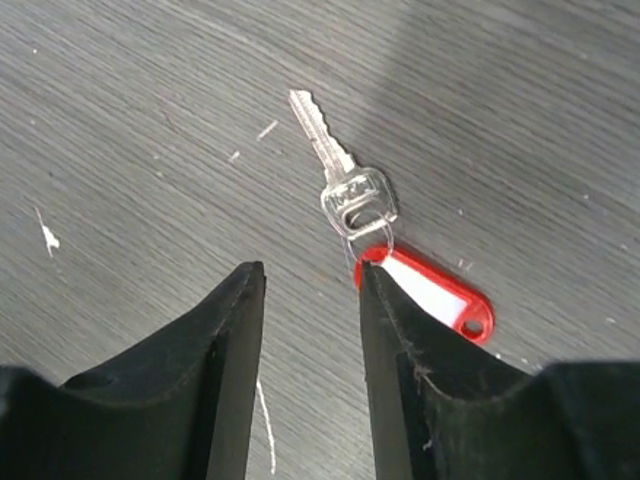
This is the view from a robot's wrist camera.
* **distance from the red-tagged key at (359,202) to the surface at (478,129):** 2 inches
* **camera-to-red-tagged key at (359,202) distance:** 7 inches
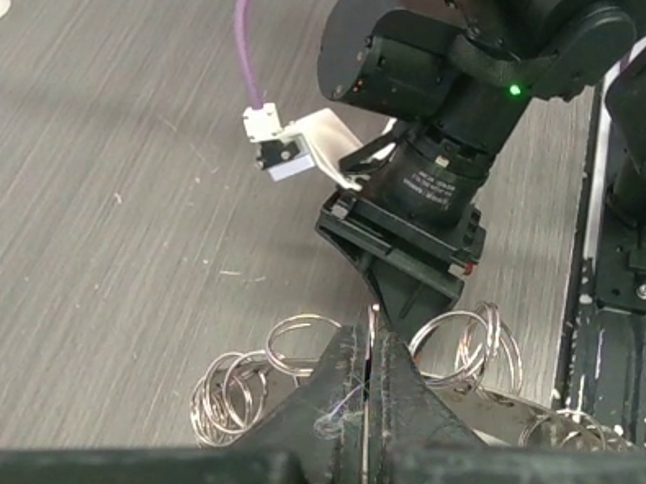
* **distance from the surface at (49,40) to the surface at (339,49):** 20 inches
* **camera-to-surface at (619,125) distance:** 17 inches
